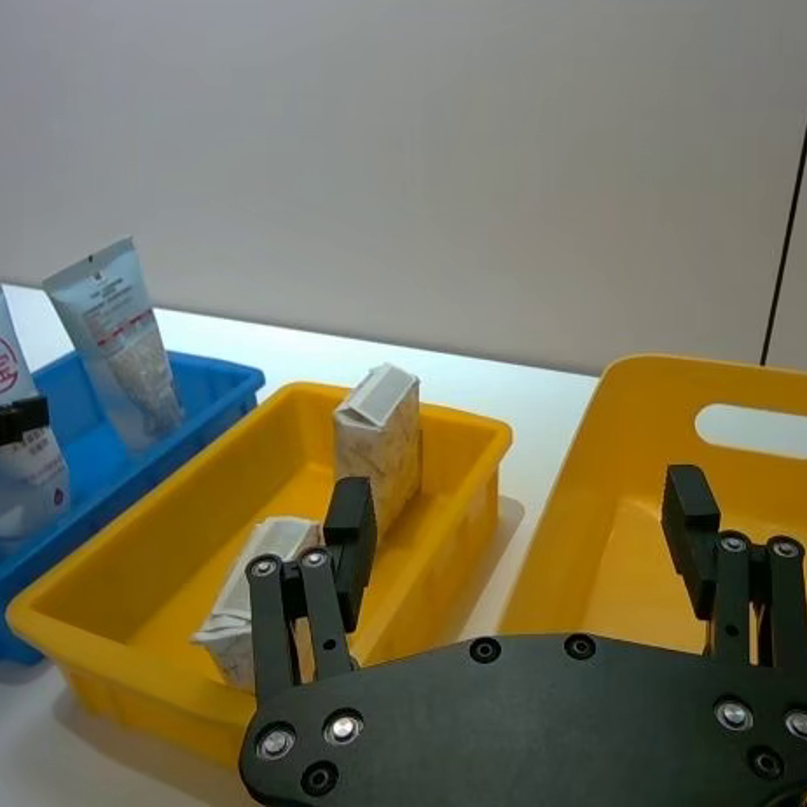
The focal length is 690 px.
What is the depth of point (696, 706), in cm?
11.0
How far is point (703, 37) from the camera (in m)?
0.49
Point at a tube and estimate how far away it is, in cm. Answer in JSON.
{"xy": [98, 296], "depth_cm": 42.6}
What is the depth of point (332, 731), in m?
0.11
